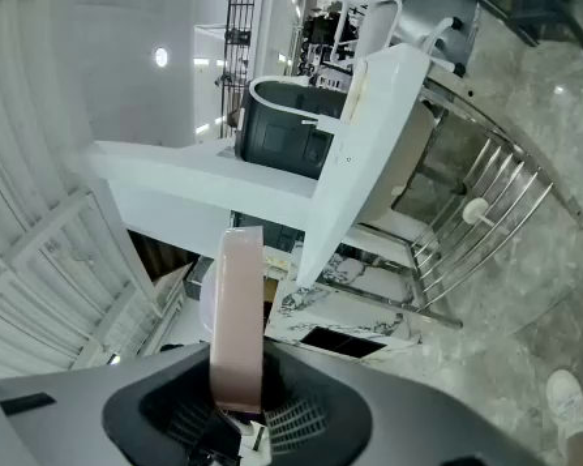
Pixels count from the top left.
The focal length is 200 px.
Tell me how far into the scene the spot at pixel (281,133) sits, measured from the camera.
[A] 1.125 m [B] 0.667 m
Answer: A
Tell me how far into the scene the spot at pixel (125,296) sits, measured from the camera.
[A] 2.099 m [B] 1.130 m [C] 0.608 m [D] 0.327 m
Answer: A
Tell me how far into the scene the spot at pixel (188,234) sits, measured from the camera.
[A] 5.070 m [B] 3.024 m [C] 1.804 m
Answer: C
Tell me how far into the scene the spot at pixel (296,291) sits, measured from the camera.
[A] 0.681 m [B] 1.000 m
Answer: B
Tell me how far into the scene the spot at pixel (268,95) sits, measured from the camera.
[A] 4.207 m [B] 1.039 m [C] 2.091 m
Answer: B
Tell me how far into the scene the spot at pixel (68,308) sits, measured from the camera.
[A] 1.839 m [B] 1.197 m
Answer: B
